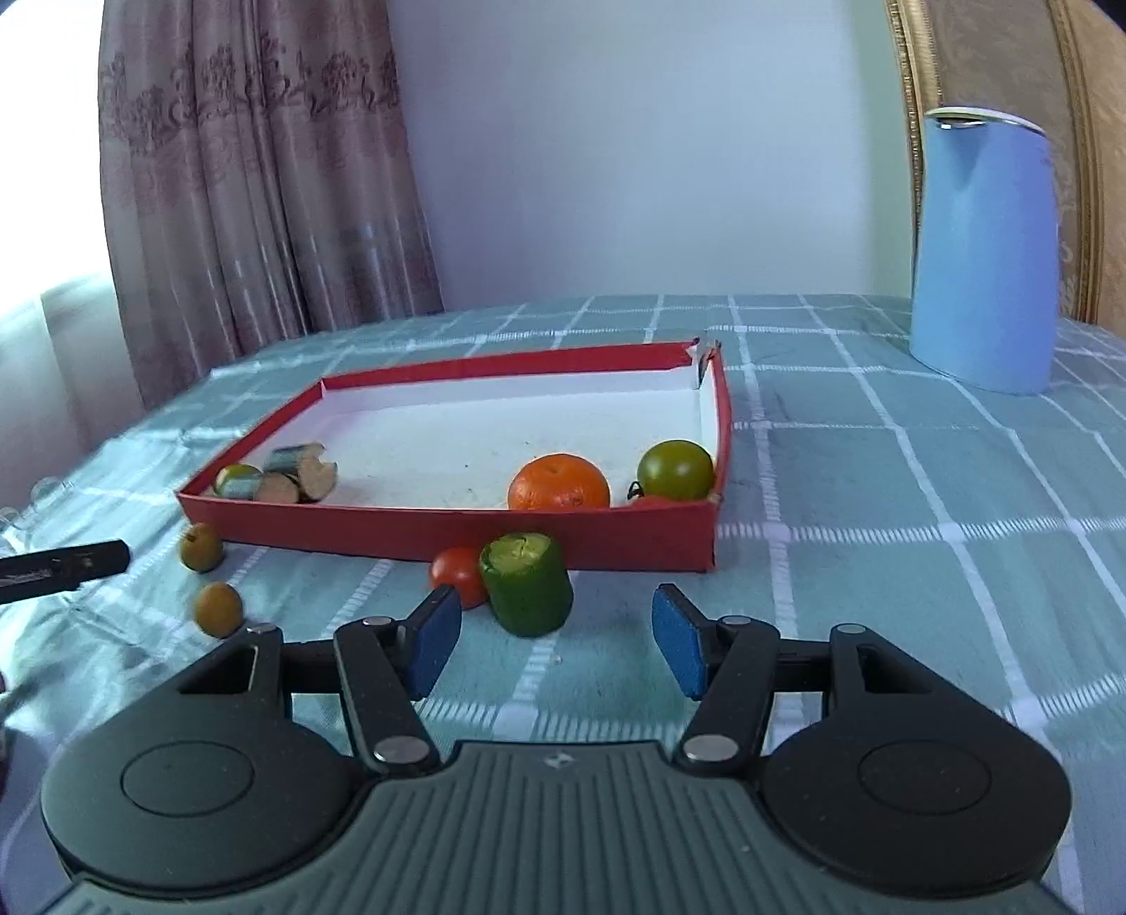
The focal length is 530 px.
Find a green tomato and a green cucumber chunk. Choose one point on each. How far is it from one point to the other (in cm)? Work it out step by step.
Green tomato: pixel (675, 469), depth: about 22.6 cm
Green cucumber chunk: pixel (527, 583), depth: about 18.5 cm
Offset in the image plane: about 7.4 cm
Depth offset = 22.6 - 18.5 = 4.1 cm
Distance = sqrt(offset in the image plane^2 + depth offset^2) = sqrt(7.4^2 + 4.1^2) = 8.5 cm
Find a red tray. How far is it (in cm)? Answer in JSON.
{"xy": [450, 531], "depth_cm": 21.7}
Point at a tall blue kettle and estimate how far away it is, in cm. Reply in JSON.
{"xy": [982, 246], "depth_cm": 27.9}
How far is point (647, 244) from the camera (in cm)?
108.9
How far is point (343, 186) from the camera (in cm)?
112.7
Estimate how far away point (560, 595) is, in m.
0.193
